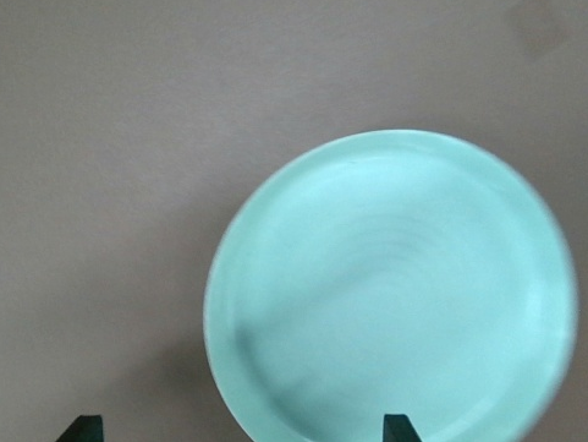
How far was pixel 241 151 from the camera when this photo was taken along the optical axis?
9.35 inches

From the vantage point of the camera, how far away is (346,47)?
0.239m

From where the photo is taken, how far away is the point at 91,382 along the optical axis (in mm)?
238

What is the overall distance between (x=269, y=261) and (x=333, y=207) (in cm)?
4.2

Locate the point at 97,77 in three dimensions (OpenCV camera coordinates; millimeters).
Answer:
(-96, -69, 229)

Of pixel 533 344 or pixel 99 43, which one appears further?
pixel 533 344

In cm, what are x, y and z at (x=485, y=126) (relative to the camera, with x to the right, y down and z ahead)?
(9.8, -4.8, 24.8)

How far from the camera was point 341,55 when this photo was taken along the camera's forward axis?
0.785ft

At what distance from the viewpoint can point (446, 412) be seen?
0.254 metres

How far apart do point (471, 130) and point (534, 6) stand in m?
0.068

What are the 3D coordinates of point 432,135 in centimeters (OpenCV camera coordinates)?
(6.7, -4.1, 23.4)

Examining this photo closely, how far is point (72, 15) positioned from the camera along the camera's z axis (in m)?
0.226

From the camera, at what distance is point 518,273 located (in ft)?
0.824

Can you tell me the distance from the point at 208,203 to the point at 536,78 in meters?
0.178

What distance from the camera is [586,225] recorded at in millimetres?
257

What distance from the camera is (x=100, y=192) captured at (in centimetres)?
23.2

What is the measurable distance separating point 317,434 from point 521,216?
155mm

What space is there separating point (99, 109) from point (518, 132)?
212mm

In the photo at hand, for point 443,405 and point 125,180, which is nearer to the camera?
point 125,180

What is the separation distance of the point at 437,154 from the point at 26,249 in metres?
0.211
